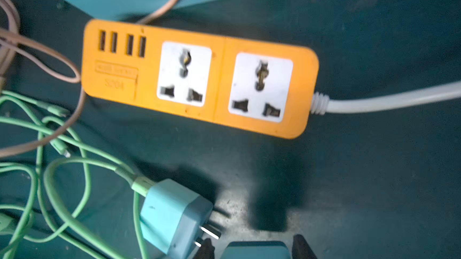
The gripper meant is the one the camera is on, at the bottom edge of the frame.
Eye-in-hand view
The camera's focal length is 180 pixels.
Prompt: How much more must the gripper move forward for its fingers to be level with the plug @ x=175, y=211? Reply in plain English.
Response: 3.4 cm in the pointing direction.

Prompt: Is the plug @ x=175, y=211 found on the right side of the jaws from the camera's view?
Response: no

Prompt: Could you tell me the side and height adjustment to line the gripper up with the orange power strip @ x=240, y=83? Reply in plain English.
Response: I'd say 0.6 cm to the left and 7.1 cm up.

Prompt: If the gripper moves 12 cm in the direction it points, is it still short of the orange power strip, or not?
Response: no

